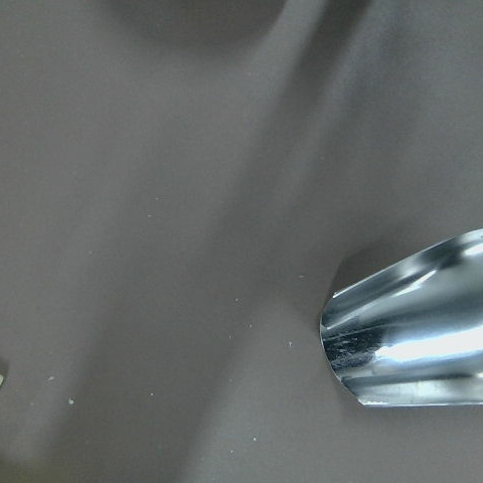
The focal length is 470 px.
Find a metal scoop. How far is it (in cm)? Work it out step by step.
Location: (466, 322)
Endpoints: (446, 241), (450, 404)
Size in the image = √((450 - 446)² + (404 - 241)²) = 163 px
Physical size ≈ 9.3 cm
Distance from the camera = focal length × physical size / size in the image = 470 × 9.3 / 163 = 26.8 cm
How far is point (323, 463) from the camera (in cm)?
28.3
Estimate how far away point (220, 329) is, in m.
0.290
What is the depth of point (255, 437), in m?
0.285
